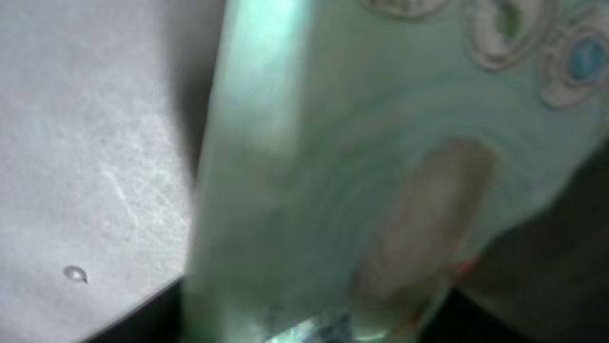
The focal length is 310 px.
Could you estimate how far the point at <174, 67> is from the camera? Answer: I'd estimate 6.3 cm.
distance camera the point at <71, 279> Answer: The point at <71, 279> sits about 9.2 cm away.
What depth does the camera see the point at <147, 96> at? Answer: About 6.6 cm.
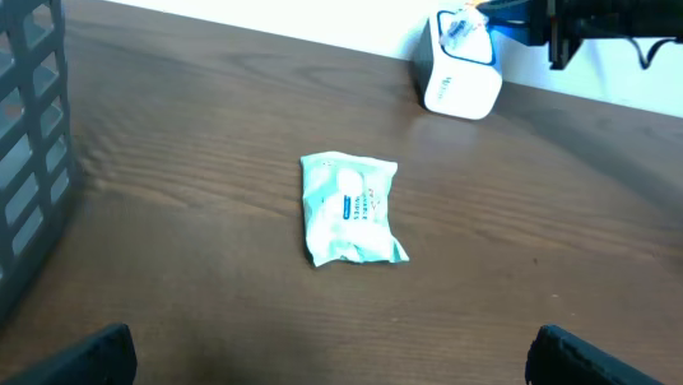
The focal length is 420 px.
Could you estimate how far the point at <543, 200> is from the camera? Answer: I'd estimate 43.3 cm.
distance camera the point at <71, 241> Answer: The point at <71, 241> sits about 25.5 cm away.
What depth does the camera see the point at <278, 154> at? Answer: About 37.3 cm.
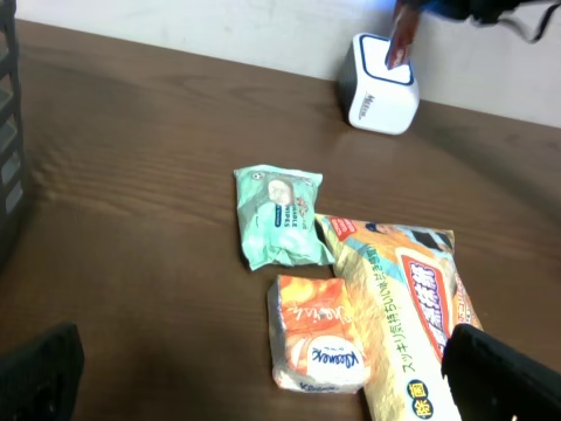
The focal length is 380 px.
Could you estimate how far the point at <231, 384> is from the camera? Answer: I'd estimate 22.7 cm.
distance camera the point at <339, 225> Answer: The point at <339, 225> sits about 31.2 cm away.
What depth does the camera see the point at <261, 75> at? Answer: About 55.3 cm.
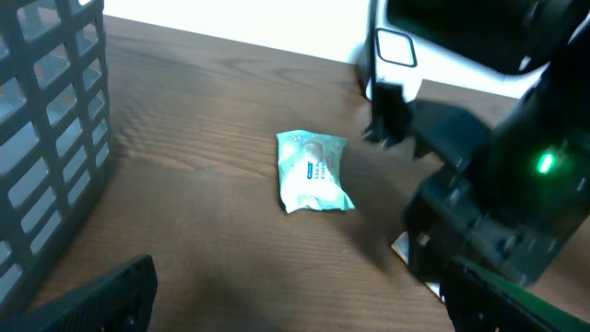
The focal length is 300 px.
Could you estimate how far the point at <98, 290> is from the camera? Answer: I'd estimate 6.9 cm.
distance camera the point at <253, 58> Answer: The point at <253, 58> sits about 51.3 cm away.
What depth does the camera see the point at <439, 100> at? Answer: About 56.1 cm.
